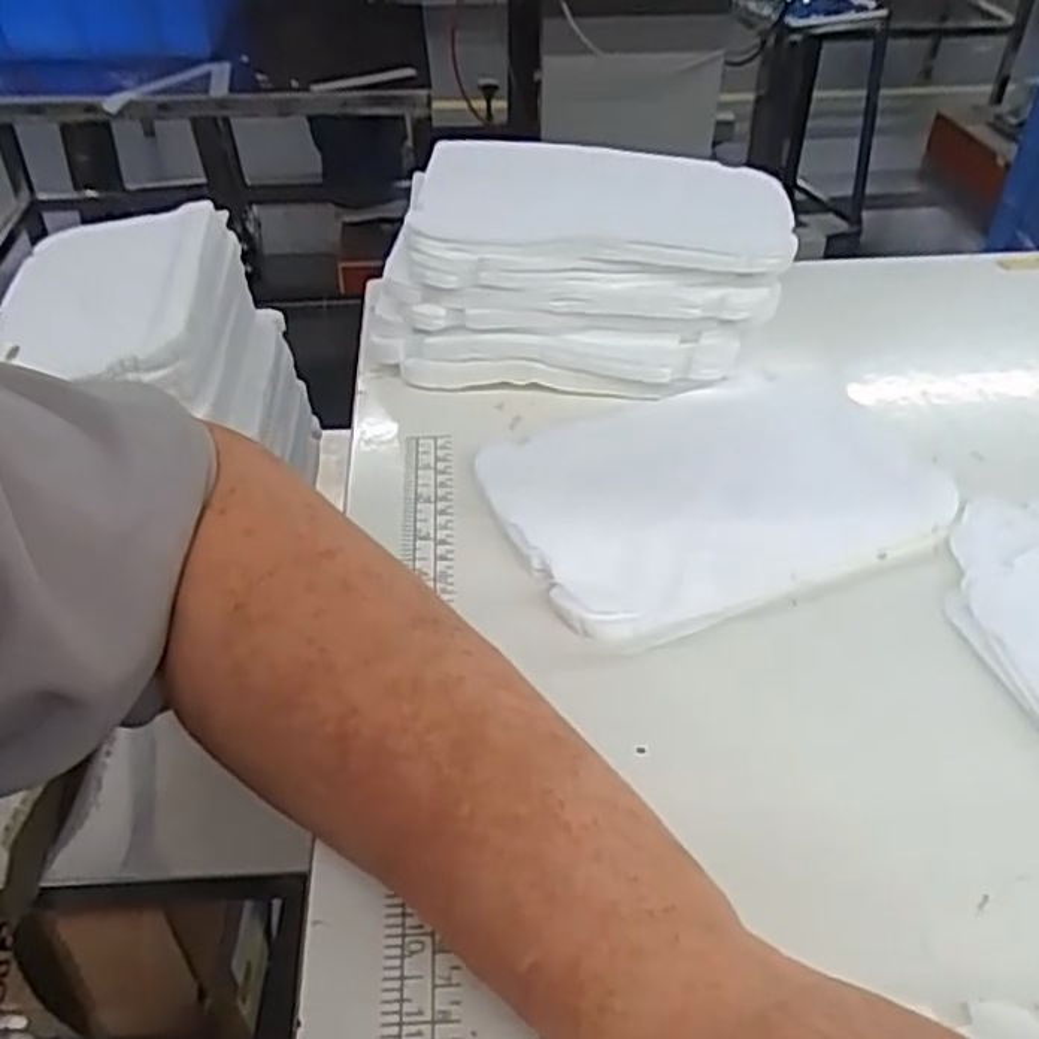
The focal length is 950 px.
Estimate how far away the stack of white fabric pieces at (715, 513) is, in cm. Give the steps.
Opposite edges: (520, 553), (908, 441)
Physical size ≈ 18.3 cm
Size in pixels = √((908 − 520)² + (553 − 441)²) = 404 px
Distance from the camera = focal length × physical size ÷ size in pixels = 950 × 18.3 ÷ 404 = 43.0 cm
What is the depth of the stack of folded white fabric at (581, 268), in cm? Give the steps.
Opposite edges: (386, 260), (782, 276)
Physical size ≈ 21.7 cm
Size in pixels = √((782 − 386)² + (276 − 260)²) = 396 px
Distance from the camera = focal length × physical size ÷ size in pixels = 950 × 21.7 ÷ 396 = 52.1 cm
